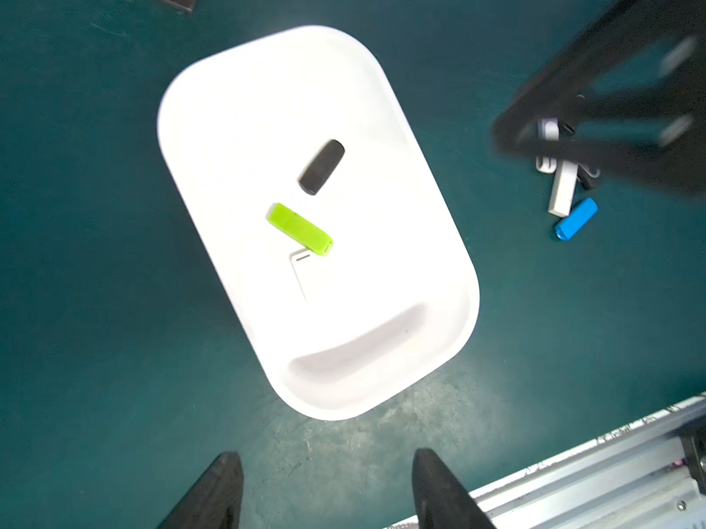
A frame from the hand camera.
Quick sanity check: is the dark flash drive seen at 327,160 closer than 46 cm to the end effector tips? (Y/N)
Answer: Y.
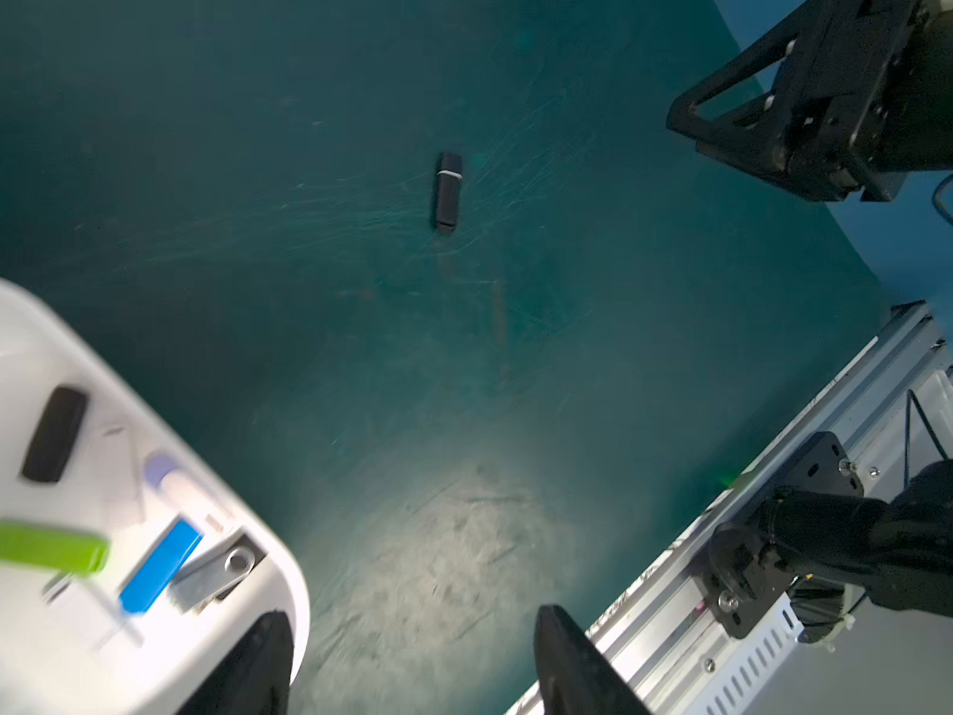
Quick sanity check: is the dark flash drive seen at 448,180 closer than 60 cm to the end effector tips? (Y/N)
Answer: Y.
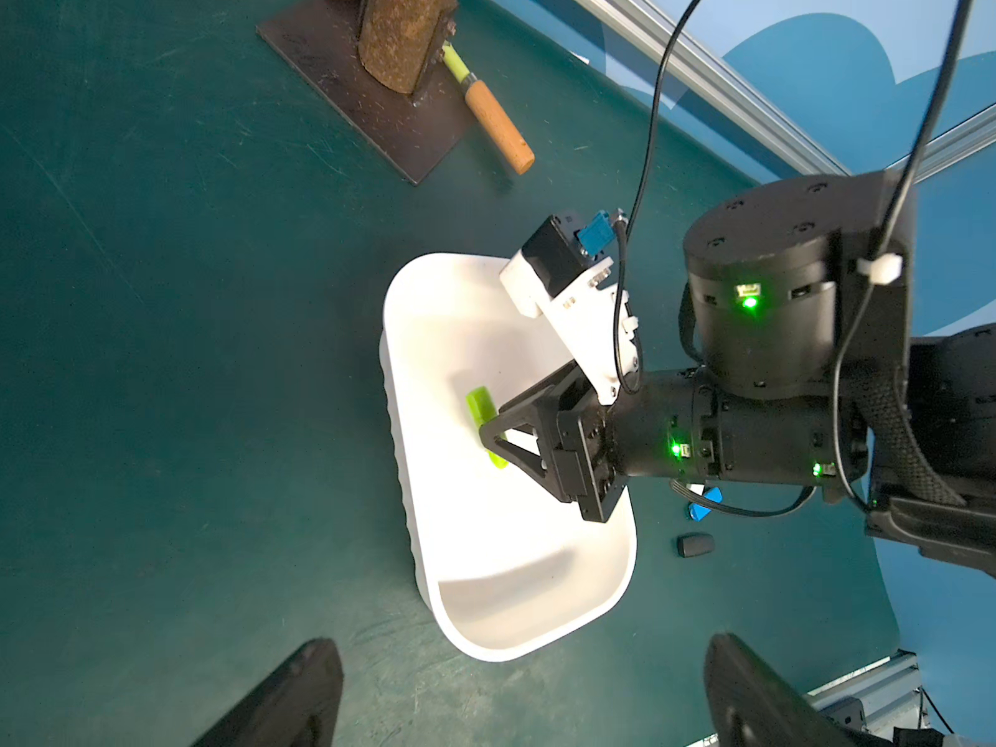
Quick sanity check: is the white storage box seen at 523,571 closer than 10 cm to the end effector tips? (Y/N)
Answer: N.
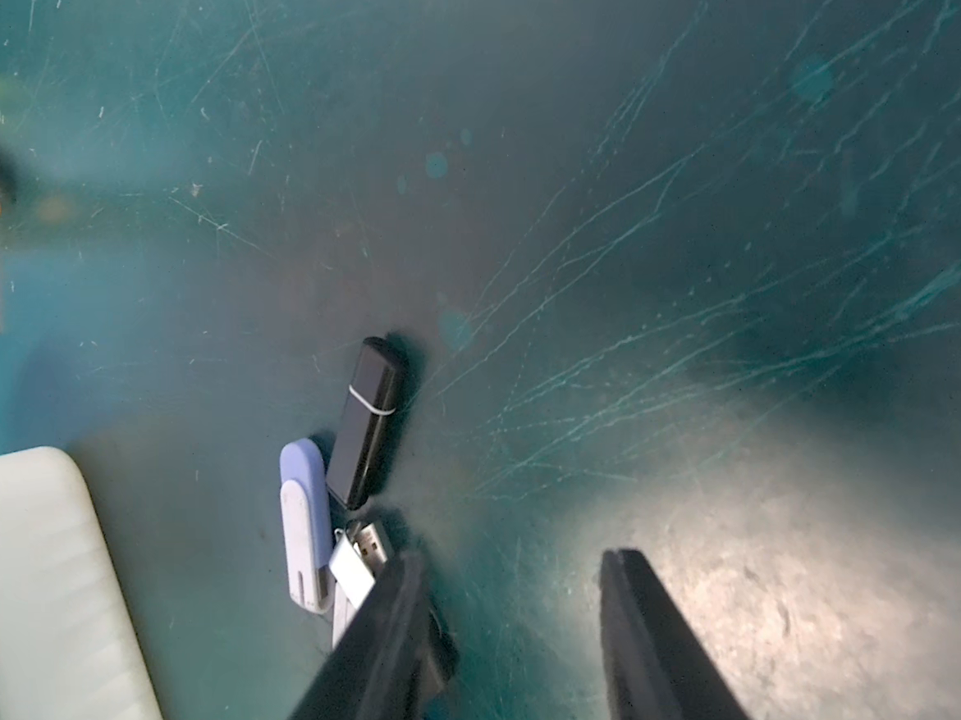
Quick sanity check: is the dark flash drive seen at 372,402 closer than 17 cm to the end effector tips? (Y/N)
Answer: Y.
